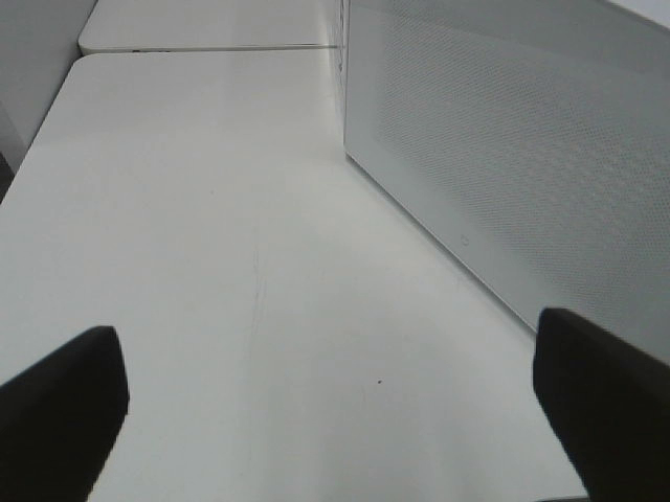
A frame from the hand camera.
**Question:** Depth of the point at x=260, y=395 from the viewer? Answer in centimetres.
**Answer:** 38.2

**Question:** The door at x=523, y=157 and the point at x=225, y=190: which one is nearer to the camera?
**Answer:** door at x=523, y=157

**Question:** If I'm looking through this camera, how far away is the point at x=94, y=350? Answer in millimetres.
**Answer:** 107

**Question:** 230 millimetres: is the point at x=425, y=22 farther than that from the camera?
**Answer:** yes

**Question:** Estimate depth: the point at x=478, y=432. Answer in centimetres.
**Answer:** 36.4

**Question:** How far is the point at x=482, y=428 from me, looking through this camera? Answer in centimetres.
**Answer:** 36.6

